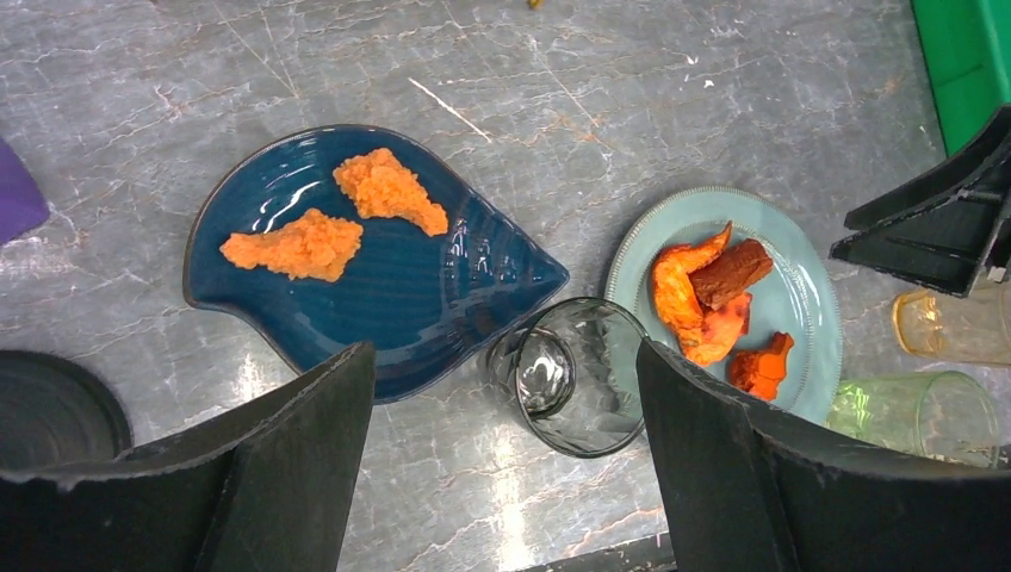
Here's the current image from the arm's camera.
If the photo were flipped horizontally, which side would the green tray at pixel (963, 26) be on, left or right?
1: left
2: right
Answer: 1
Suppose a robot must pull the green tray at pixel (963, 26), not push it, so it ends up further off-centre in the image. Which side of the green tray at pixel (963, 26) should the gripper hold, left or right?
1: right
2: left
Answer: 1
